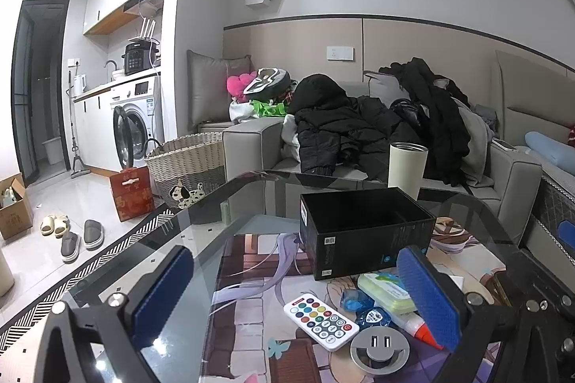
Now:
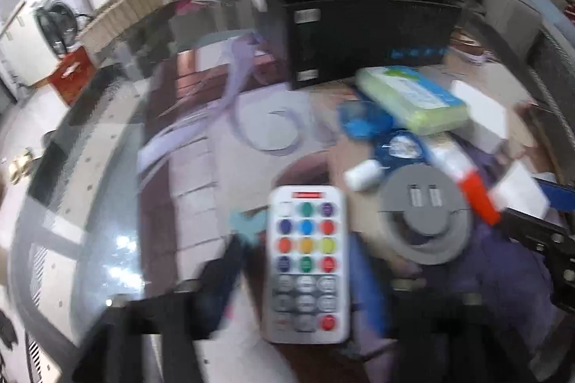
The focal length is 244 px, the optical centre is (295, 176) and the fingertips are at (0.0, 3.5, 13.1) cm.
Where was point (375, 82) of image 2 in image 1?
[369, 282]
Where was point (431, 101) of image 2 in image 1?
[403, 295]
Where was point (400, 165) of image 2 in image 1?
[370, 326]
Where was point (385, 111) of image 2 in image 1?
[371, 297]
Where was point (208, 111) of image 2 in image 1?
[264, 282]
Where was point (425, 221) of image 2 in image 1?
[377, 354]
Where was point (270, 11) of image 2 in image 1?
[309, 227]
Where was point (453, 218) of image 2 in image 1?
[399, 353]
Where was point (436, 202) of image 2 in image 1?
[388, 345]
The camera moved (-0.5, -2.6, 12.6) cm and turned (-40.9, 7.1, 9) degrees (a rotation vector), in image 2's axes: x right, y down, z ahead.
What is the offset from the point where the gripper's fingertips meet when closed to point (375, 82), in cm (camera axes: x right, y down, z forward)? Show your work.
Match in image 1: (369, 282)
Lens distortion: noticeable, but triangulation still works here
Without the rotation = (369, 282) rotated by (40.9, -7.1, -9) degrees = (335, 90)
Disparity in x = 335 - 375 = -40 px
Pixels from centre = 335 - 295 = 40 px
Depth = (focal length * move right - pixels from centre * move ahead) / disparity = (244 * (-0.5) - 40 * 12.6) / (-40) = (-122 - 504) / (-40) = -626 / (-40) = 15.7 cm
Right of the camera: about 5.7 cm
Down from the camera: about -6.7 cm
From the fingertips = (right, down, depth) - fingertips = (5.7, -6.7, 15.7) - (0.0, 3.5, 13.1) = (5.7, -10.2, 2.6) cm
Between the fingers? no
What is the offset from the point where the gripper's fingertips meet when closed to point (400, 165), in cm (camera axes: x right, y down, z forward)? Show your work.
Match in image 1: (370, 326)
Lens distortion: too large to triangulate
Depth by eye: about 13.2 cm
Right of the camera: about 6.0 cm
Down from the camera: about -0.6 cm
From the fingertips = (right, down, depth) - fingertips = (6.0, -0.6, 13.2) - (0.0, 3.5, 13.1) = (6.0, -4.1, 0.1) cm
Between the fingers? no
